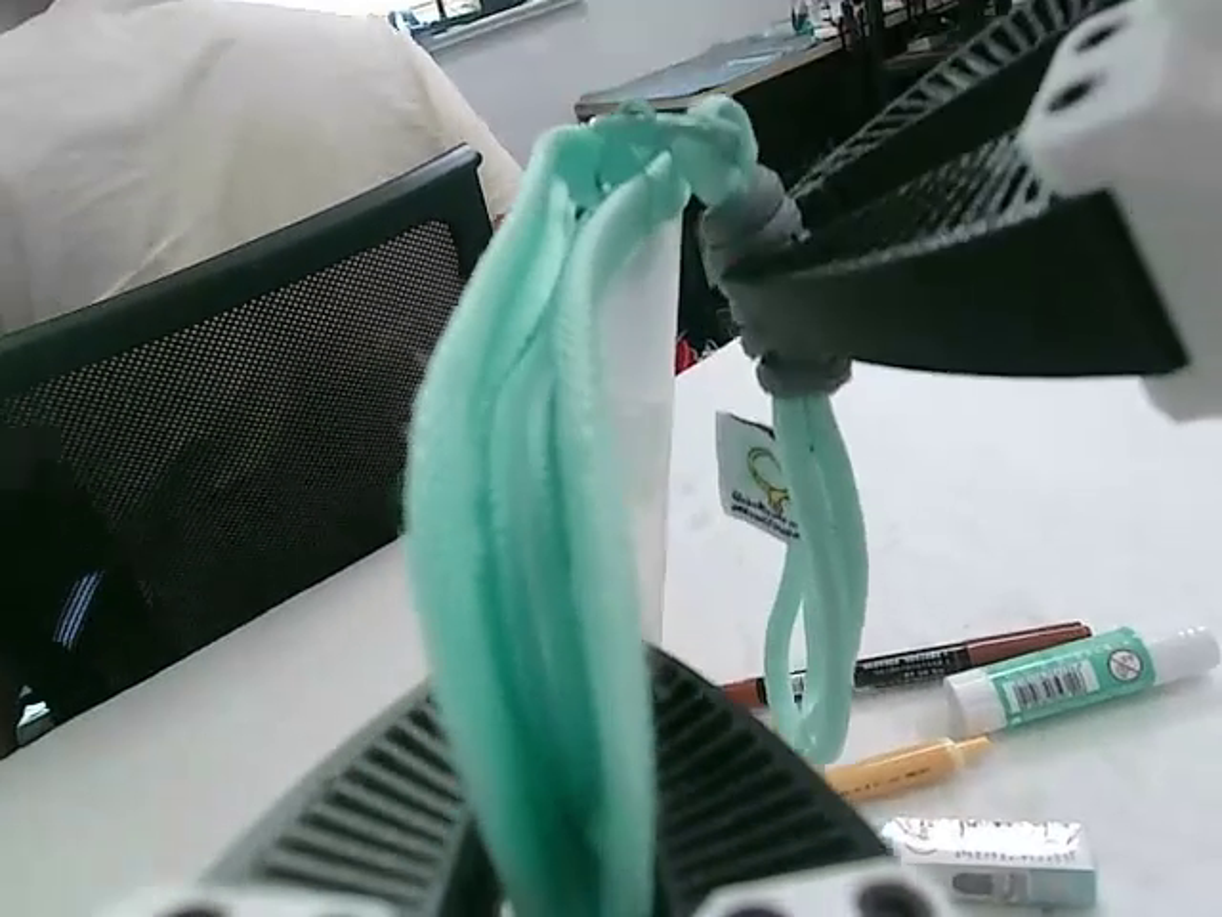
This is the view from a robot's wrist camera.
(1) length the green label please
I need it in metres.
Solution: around 0.047m
(2) How far off is the yellow pencil from whoever took this picture (metres)?
Solution: The yellow pencil sits about 0.268m away.
(3) Would you say the green label is wider than 0.04m?
Solution: no
(4) Which is farther out, the green label or the eraser?
Solution: The green label, by depth.
